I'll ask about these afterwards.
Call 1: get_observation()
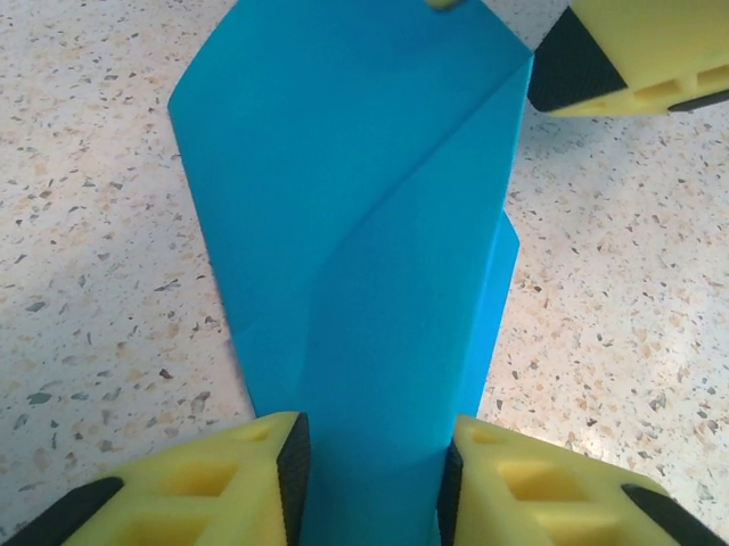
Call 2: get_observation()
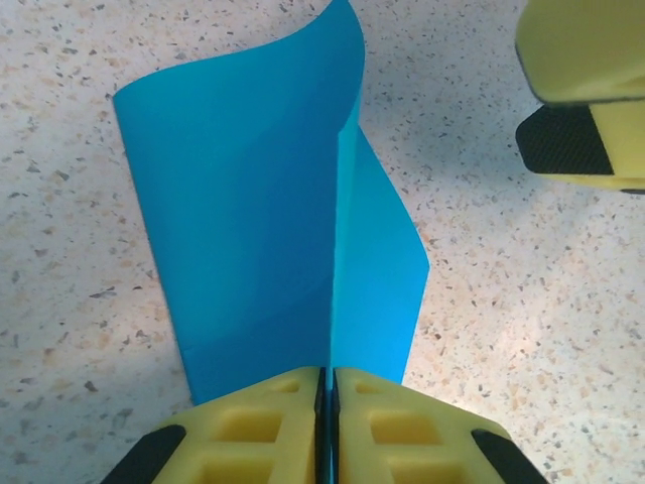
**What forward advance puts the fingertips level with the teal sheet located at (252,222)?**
About 0.057 m

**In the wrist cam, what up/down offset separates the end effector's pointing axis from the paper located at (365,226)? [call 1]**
0.033 m up

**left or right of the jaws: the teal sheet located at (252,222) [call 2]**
Left

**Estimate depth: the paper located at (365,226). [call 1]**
About 0.111 m

